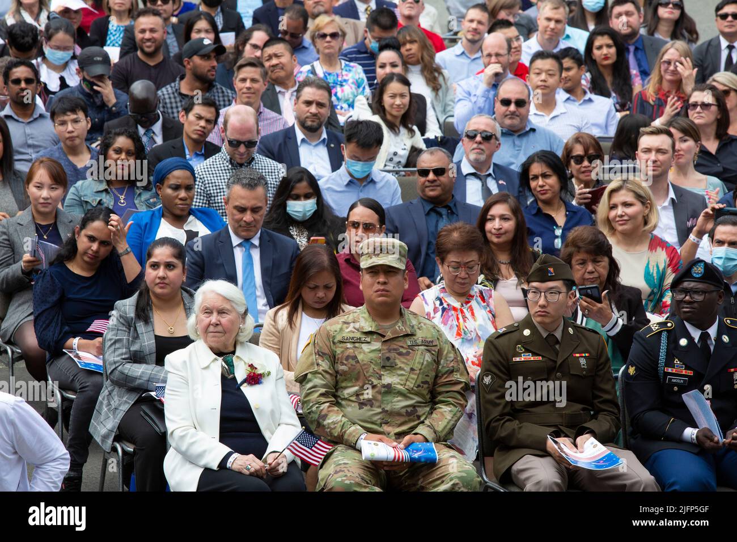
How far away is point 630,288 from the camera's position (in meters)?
6.91

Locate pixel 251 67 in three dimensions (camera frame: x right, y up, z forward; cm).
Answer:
(-121, 210, 1014)

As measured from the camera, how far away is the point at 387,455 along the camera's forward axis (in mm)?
5184

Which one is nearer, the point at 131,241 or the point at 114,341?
the point at 114,341

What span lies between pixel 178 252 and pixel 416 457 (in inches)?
88.3

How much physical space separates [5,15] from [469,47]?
19.3 ft

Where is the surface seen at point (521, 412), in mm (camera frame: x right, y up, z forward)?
(897, -828, 5734)

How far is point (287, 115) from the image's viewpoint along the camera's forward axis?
10.6 m

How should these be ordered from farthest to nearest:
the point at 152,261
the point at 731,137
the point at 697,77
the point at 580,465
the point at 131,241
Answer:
the point at 697,77
the point at 731,137
the point at 131,241
the point at 152,261
the point at 580,465

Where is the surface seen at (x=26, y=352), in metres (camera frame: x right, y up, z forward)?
(-2.52, -0.60, 7.23)

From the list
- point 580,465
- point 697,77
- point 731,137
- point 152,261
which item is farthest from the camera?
point 697,77

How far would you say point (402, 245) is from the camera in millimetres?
6047

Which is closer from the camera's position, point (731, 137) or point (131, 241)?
point (131, 241)

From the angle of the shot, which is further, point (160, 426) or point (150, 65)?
point (150, 65)

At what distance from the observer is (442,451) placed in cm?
554

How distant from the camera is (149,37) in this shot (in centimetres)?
1074

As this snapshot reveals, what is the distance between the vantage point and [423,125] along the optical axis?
10.8m

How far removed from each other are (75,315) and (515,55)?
21.9 feet

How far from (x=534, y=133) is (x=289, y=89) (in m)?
2.81

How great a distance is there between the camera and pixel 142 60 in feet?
35.5

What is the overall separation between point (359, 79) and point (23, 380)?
4.99 metres

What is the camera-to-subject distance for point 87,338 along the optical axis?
6961 millimetres

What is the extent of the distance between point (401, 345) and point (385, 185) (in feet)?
11.2
